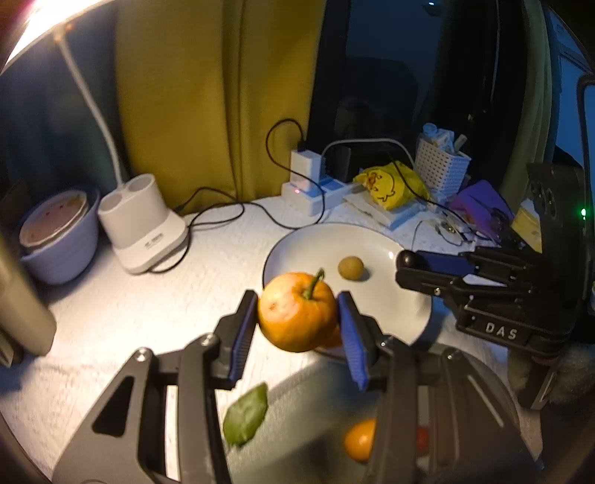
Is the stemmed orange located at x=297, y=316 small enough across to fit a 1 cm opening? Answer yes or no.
no
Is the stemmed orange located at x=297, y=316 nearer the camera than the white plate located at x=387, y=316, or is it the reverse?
stemmed orange
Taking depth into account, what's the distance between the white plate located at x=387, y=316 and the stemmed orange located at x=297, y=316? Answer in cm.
15.6
